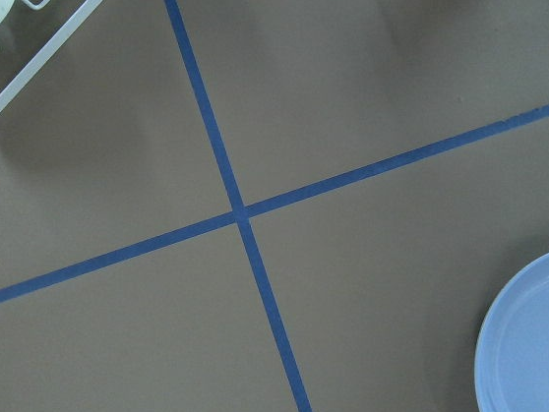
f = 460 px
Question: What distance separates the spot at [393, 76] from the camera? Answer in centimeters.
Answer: 38.5

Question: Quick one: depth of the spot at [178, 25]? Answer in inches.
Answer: 15.4

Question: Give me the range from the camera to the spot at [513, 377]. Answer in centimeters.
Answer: 35.6

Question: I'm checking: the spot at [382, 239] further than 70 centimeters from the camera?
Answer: nope

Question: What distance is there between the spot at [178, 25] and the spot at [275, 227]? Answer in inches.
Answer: 7.5

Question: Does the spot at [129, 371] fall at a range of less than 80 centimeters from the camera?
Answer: yep

